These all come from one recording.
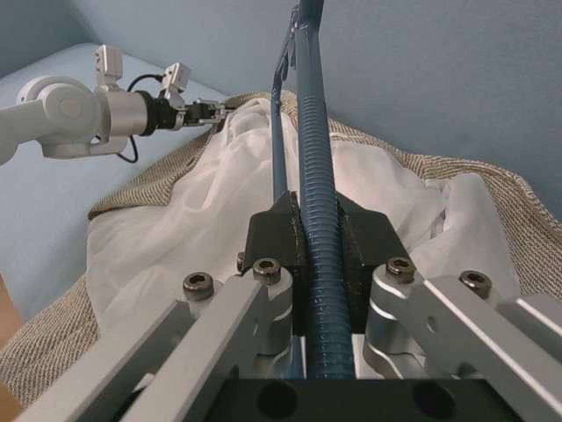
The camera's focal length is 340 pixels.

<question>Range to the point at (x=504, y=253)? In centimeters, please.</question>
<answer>27.4 centimeters</answer>
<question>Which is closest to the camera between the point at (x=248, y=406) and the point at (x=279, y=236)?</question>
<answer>the point at (x=248, y=406)</answer>
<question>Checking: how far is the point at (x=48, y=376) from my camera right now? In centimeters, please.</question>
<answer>30.3 centimeters</answer>
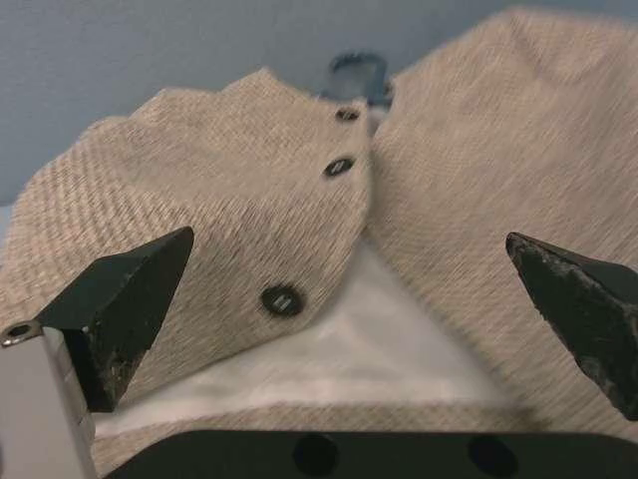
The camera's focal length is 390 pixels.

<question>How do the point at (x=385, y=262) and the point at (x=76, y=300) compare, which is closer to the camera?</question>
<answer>the point at (x=76, y=300)</answer>
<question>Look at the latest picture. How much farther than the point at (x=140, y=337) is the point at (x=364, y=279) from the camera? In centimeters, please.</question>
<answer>11.7 centimeters</answer>
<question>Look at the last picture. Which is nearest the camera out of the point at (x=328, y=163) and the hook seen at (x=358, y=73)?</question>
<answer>the point at (x=328, y=163)</answer>
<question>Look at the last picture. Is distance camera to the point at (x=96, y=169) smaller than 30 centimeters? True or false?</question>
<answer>true</answer>
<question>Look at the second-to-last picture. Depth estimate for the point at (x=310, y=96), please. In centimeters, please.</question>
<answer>21.1 centimeters</answer>
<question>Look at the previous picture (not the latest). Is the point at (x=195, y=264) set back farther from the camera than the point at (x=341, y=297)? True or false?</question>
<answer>true</answer>
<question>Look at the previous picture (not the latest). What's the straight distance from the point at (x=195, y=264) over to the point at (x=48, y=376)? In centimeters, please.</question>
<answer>16.0 centimeters</answer>
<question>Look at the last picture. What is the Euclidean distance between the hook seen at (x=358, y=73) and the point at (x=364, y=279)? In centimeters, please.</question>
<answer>22.4 centimeters</answer>
